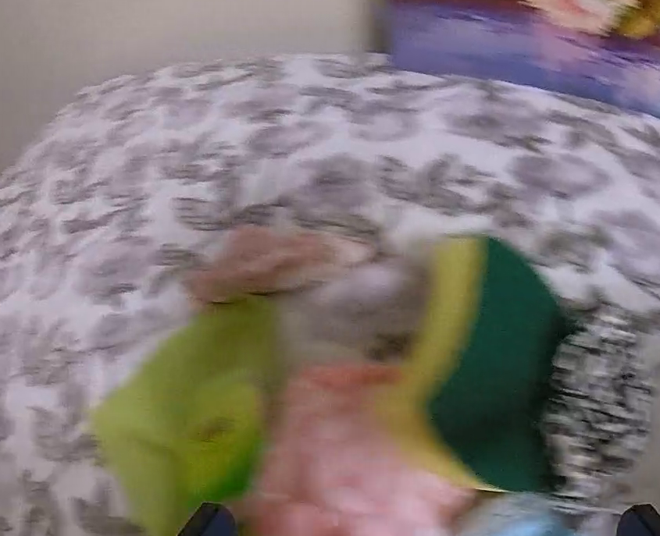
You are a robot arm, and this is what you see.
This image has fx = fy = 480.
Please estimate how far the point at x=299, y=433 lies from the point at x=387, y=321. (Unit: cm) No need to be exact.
9 centimetres.

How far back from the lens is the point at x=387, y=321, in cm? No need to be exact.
26 centimetres.

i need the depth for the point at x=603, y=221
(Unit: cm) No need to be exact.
26 centimetres.

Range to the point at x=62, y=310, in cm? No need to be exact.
34 centimetres.

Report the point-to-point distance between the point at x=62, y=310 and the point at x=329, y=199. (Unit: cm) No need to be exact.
22 centimetres.

